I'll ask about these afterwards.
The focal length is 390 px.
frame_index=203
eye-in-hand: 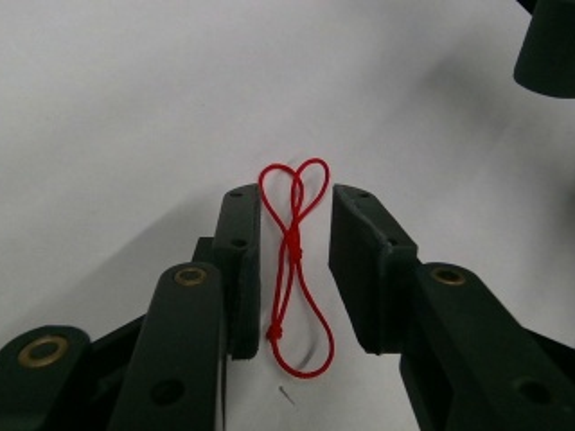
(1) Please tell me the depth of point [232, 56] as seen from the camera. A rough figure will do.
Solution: Around 6 inches
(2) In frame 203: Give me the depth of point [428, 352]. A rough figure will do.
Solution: Around 3 inches
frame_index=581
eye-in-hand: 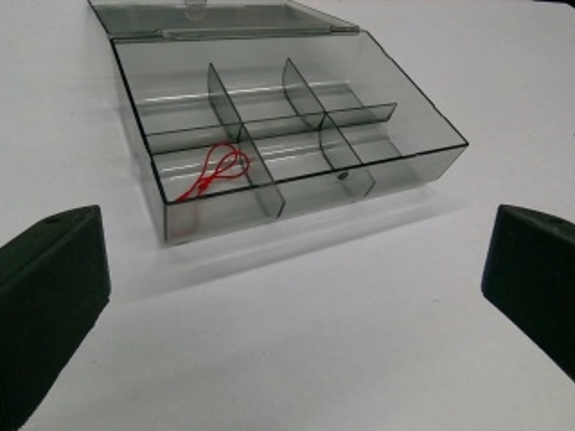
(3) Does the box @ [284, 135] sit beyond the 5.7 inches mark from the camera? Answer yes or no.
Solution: Yes
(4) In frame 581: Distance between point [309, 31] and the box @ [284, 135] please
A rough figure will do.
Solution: Around 3 inches
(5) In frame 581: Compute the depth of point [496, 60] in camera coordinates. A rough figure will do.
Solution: Around 16 inches
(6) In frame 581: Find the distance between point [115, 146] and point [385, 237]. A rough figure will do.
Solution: Around 7 inches
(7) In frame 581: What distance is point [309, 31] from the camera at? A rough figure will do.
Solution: Around 11 inches
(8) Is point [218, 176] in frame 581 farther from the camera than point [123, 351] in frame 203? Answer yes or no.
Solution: Yes
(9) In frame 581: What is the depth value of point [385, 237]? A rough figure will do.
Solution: Around 9 inches
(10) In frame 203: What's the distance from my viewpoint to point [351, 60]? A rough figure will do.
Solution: Around 7 inches
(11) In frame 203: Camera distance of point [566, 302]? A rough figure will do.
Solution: Around 7 inches
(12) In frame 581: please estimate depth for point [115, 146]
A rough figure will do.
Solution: Around 9 inches
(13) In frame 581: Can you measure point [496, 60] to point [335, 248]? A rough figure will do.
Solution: Around 13 inches
